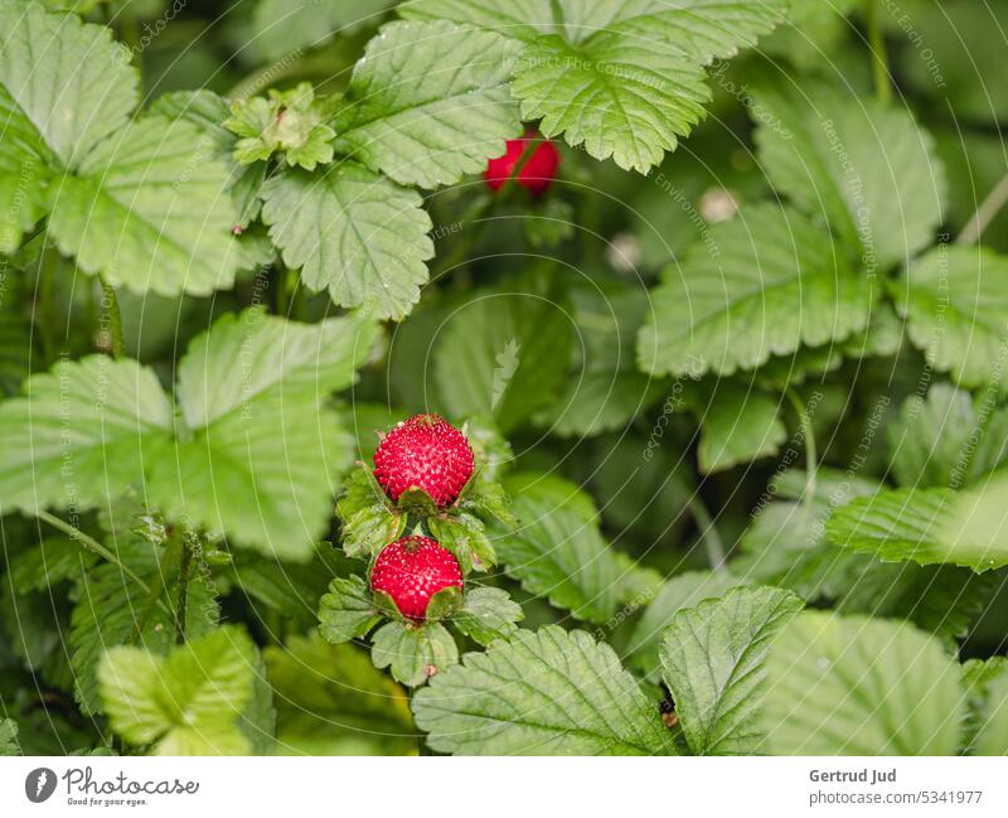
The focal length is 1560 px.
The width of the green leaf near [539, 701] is 0.016 m.
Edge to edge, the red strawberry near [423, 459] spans 0.012 m.
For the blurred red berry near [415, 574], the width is 0.011 m.
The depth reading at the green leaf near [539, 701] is 0.197 m.
